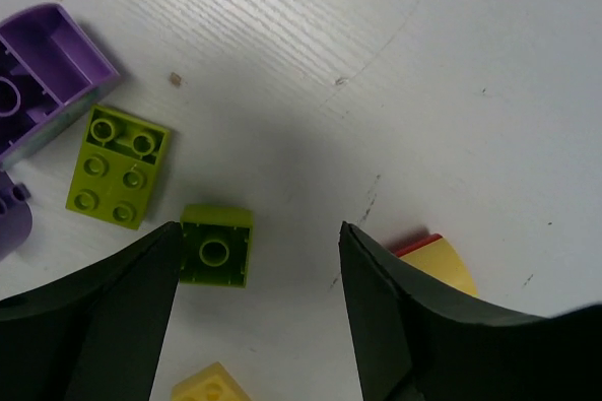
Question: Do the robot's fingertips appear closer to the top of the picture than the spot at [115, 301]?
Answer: yes

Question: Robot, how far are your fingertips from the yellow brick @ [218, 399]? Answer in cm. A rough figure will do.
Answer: 12 cm

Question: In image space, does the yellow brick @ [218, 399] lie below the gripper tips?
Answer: yes

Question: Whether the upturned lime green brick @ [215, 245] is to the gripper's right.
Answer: no

